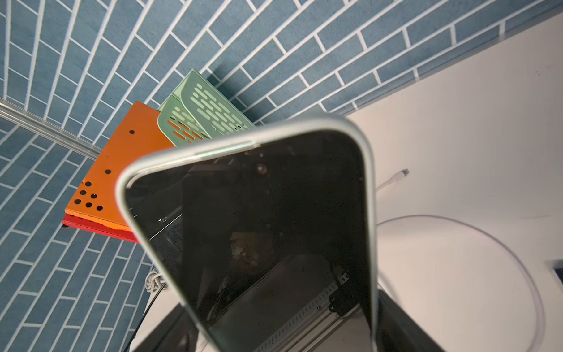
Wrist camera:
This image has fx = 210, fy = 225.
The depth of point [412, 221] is 11.7 in.
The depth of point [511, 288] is 8.3 in.
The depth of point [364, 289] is 3.3 in.
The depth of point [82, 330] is 22.3 in.
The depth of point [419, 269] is 10.5 in.
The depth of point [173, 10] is 14.5 in.
